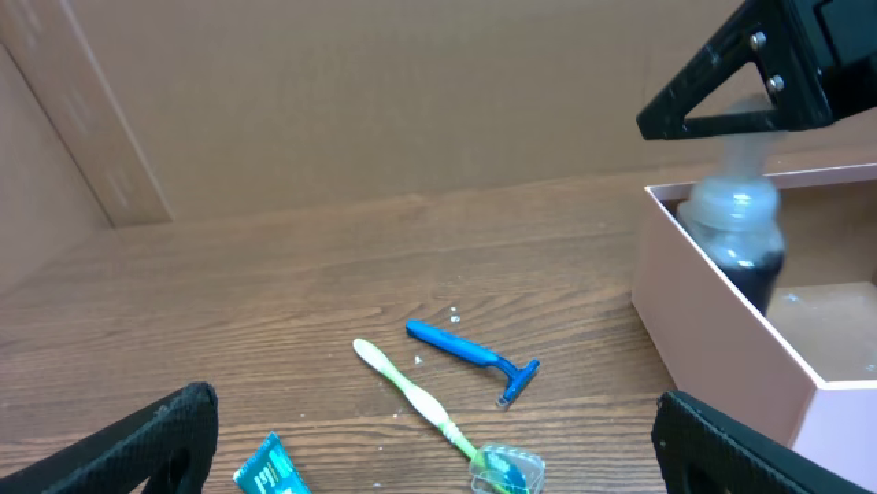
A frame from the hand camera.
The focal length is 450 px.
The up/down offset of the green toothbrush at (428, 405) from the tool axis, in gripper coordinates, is 5.9in down.
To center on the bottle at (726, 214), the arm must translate right.
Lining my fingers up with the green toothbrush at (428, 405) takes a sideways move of 0.3in left.
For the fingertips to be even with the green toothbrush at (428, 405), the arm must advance 5.8in.
